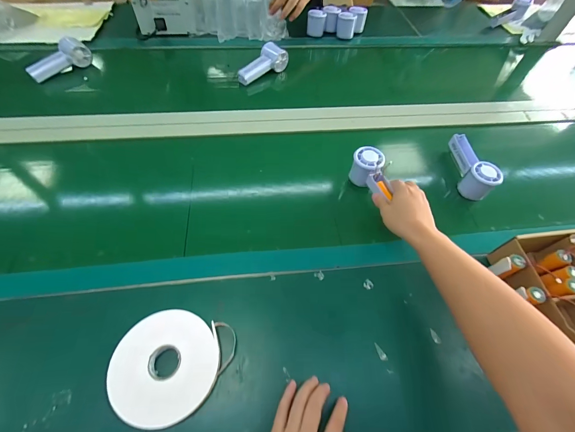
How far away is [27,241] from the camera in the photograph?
1.568ft

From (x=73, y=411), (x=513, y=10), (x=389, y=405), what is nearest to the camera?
(x=73, y=411)

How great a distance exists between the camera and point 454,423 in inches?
15.20

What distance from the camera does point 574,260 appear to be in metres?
0.414

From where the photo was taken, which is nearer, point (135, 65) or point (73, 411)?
point (73, 411)

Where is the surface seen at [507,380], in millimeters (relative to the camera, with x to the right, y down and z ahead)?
(219, 163, 279)

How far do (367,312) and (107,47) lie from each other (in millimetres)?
1028

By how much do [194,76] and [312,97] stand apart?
21.96 inches

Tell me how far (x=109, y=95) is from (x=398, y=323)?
107.4cm

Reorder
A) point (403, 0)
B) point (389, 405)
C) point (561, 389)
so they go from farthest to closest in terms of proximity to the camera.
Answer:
point (403, 0), point (389, 405), point (561, 389)

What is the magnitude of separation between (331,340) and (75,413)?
1.156 ft

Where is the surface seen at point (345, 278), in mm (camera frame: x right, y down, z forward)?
(96, 104, 466)

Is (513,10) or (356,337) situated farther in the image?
(513,10)

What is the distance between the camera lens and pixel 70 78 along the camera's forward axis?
2.622 feet

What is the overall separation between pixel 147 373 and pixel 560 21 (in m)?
1.514

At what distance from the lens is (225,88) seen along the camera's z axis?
3.457 feet

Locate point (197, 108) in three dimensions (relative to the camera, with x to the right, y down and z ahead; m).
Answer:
(-0.352, -0.424, 1.103)

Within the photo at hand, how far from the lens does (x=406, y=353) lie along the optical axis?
16.83 inches

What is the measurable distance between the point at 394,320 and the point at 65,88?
1033mm

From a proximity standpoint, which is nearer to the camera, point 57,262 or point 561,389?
point 561,389

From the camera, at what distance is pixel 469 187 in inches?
22.04

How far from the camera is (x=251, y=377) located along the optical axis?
38.9 cm

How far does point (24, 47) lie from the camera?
880 millimetres
